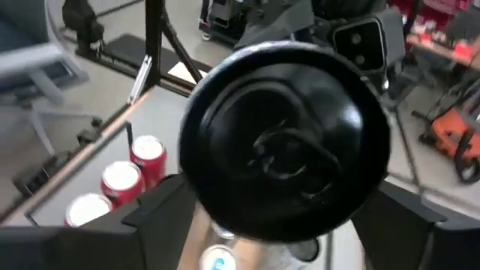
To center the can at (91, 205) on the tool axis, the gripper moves 22.3 cm to the left and 15.6 cm down.
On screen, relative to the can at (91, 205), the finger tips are higher.
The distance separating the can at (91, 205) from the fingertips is 33.1 cm.
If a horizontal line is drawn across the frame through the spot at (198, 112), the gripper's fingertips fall below it.
